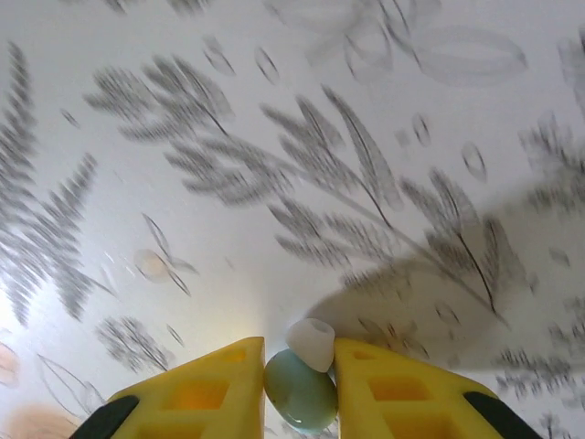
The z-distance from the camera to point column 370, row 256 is 84 mm.
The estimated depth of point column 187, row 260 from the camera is 92 mm.
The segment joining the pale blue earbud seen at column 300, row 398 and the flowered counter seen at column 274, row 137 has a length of 60 mm.
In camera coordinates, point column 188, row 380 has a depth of 71 mm.
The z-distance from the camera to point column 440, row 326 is 88 mm.
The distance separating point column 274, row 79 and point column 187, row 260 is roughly 49 mm.
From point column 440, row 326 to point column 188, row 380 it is 60 mm.
